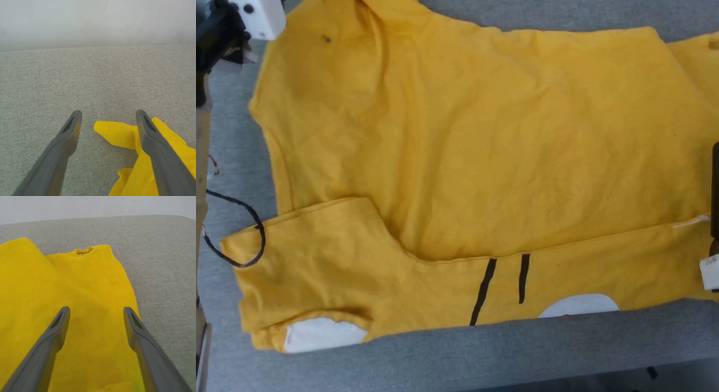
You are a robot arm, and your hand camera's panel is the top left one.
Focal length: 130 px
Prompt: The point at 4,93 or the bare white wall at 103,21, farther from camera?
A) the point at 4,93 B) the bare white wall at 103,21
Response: B) the bare white wall at 103,21

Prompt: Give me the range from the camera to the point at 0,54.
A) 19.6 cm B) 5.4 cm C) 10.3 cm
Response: A) 19.6 cm

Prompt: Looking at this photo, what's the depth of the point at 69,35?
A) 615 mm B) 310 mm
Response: B) 310 mm

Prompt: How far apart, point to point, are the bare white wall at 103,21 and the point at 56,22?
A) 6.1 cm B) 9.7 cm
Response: B) 9.7 cm

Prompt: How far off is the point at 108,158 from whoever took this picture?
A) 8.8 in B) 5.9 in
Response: B) 5.9 in

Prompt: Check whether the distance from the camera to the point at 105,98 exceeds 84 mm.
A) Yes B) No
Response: A) Yes

